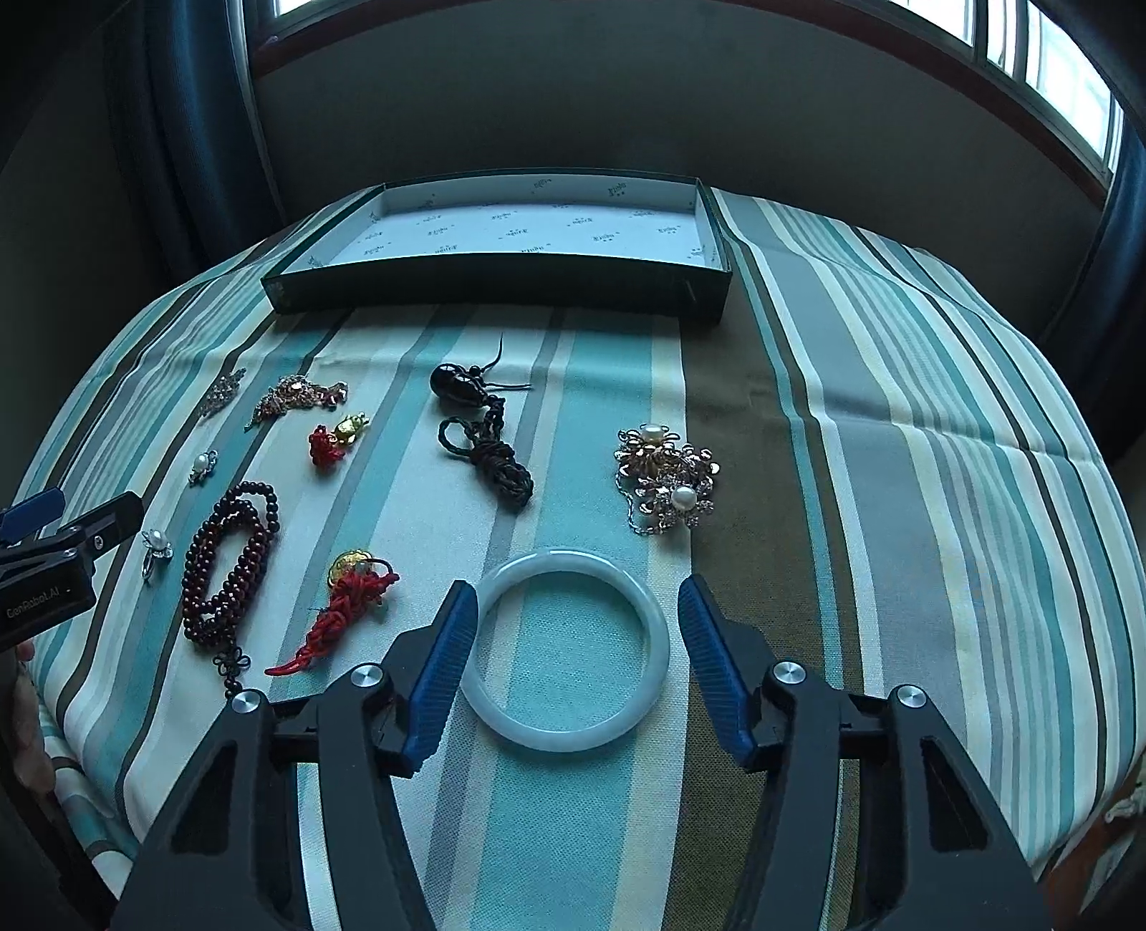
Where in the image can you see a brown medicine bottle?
I can't spot any brown medicine bottle.
